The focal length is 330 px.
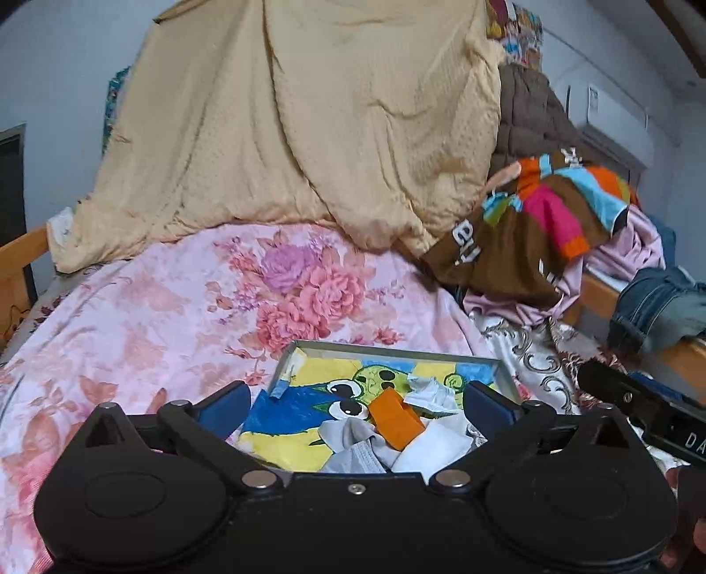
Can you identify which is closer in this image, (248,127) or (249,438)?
(249,438)

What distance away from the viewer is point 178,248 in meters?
0.650

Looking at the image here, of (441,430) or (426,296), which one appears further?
(426,296)

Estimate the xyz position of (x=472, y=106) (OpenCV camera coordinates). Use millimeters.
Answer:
(301, -520, 715)

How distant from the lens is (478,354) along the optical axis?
1.827 ft

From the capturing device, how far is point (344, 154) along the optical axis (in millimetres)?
874

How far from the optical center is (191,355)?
44.8 cm

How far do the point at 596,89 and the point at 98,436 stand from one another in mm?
1945

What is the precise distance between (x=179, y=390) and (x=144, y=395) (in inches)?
2.03

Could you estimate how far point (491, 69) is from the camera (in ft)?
2.246

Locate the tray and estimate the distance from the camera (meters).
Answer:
(388, 353), 0.536 meters

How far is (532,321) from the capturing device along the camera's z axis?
1.904ft

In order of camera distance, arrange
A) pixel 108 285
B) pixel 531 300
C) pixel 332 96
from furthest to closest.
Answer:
pixel 332 96 → pixel 531 300 → pixel 108 285

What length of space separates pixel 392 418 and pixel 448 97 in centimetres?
85.7

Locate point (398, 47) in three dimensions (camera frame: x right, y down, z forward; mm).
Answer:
(142, -894, 884)

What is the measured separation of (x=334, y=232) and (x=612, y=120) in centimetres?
162.1

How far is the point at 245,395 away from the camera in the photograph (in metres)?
0.131

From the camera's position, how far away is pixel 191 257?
0.636 metres
